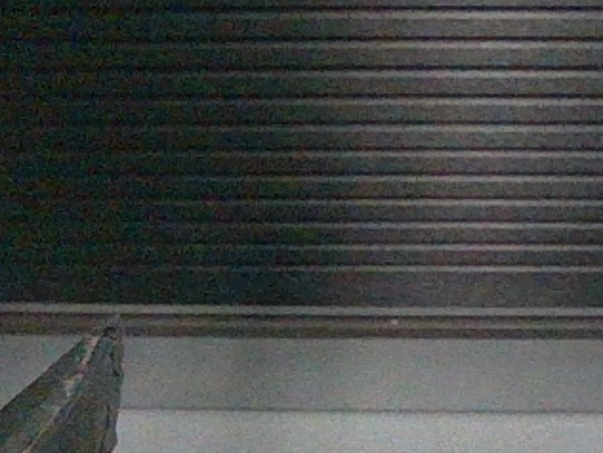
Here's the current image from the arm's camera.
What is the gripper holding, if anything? The gripper doesn't appear to be holding anything in view.
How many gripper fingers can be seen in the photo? One gripper finger can be seen.
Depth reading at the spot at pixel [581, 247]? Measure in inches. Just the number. 23.9
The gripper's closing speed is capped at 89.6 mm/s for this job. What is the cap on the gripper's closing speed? 89.6 mm/s
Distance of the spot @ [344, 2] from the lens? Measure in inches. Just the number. 20.6
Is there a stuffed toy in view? No, there isn't.
